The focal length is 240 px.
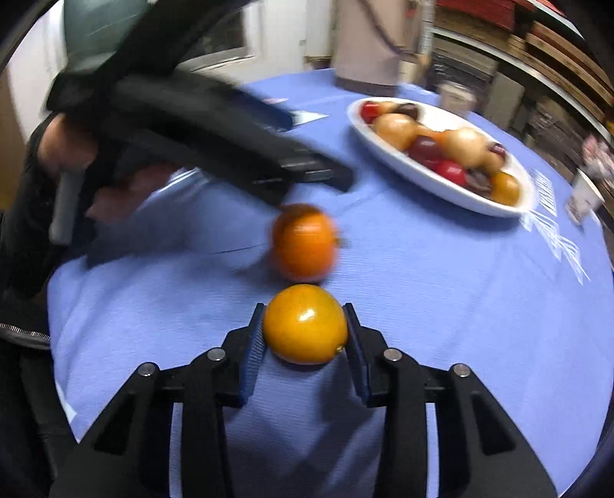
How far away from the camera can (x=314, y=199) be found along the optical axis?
0.195m

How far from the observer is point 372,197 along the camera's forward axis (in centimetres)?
19.6

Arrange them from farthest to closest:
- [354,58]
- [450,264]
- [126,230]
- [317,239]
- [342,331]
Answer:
[354,58] → [126,230] → [450,264] → [317,239] → [342,331]

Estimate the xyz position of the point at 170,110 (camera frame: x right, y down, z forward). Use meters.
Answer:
(-0.042, -0.045, 0.056)

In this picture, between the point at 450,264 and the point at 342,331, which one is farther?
the point at 450,264

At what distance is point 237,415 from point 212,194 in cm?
17.8

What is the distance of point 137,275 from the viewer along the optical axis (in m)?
0.146

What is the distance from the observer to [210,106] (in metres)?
0.063

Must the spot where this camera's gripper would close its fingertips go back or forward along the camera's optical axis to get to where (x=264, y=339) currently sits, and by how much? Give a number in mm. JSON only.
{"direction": "back", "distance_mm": 24}

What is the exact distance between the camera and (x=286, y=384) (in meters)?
0.109

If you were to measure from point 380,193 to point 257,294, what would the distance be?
0.453 feet

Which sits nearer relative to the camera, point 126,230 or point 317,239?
point 317,239

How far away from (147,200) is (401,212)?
0.245 m

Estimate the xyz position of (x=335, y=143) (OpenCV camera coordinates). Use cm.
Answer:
(3.8, -12.7, 25.5)

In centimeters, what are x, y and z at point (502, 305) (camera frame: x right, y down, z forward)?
(15.5, 4.1, 13.0)

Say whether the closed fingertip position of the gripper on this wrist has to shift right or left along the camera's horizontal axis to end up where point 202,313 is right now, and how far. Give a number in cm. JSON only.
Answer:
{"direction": "left", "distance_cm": 6.3}

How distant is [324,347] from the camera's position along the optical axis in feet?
0.302

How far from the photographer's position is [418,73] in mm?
923

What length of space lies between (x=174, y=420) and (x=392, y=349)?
119 mm

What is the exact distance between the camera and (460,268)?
152 millimetres

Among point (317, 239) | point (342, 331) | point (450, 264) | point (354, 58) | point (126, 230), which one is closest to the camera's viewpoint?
point (342, 331)

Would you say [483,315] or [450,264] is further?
[450,264]

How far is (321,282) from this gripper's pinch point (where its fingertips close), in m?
0.027

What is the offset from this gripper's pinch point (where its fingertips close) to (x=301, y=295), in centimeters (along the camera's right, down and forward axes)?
(-0.2, -1.7, -2.5)

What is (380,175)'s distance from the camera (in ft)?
0.712

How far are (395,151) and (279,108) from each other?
10.4 centimetres

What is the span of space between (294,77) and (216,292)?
22.83 inches
